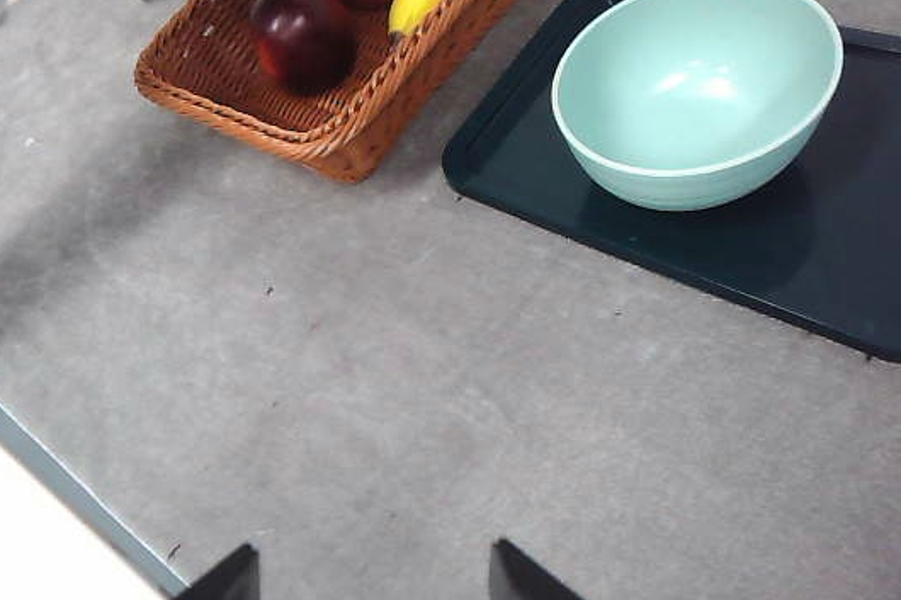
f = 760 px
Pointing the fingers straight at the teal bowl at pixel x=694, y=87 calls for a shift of 166 millimetres right and 71 millimetres up.
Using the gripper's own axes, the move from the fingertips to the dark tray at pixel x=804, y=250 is 194 millimetres right, 3 millimetres up and 239 millimetres forward.
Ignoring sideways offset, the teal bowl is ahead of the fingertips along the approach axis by 320 millimetres.
